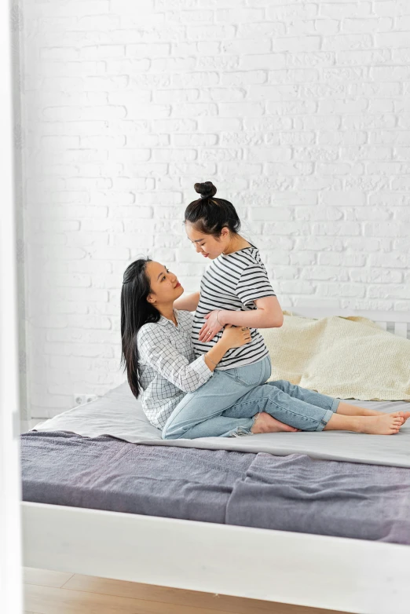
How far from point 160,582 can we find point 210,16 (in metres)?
2.50

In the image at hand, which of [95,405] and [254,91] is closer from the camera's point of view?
[95,405]

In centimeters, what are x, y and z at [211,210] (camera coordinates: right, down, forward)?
(2, -29, 196)

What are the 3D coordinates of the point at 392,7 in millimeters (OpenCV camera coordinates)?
(808, -1292, 2812)

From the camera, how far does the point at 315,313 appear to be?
2971 millimetres

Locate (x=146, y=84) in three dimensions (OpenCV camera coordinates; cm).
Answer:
(-28, -106, 311)

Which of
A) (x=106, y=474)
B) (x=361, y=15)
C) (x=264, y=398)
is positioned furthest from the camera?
(x=361, y=15)

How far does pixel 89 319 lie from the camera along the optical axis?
327 centimetres

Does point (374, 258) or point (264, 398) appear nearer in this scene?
point (264, 398)

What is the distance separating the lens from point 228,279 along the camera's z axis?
6.58 feet

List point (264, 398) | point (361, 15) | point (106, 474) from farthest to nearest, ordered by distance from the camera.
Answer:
point (361, 15) > point (264, 398) > point (106, 474)

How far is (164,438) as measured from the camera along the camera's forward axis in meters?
1.89

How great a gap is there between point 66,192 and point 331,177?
130 centimetres

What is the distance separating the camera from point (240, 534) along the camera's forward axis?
4.47 feet

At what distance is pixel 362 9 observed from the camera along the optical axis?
2842 mm

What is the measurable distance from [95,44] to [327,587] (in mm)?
2700

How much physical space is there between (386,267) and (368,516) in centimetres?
176

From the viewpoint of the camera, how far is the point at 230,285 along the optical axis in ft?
6.57

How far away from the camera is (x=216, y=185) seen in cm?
309

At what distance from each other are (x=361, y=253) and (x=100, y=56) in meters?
1.56

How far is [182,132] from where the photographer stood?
310 centimetres

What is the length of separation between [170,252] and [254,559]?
200cm
